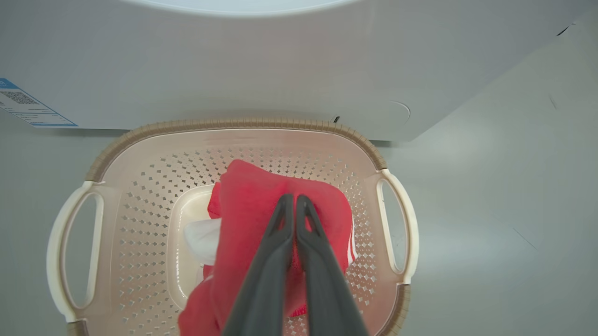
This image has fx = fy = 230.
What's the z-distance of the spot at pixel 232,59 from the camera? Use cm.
19.6
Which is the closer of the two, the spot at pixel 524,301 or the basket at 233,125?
basket at 233,125
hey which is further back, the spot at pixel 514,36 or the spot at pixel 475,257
spot at pixel 475,257
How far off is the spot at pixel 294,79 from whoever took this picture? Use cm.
22.5
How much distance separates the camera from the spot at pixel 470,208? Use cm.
38.6
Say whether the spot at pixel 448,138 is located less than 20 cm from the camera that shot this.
Nope.
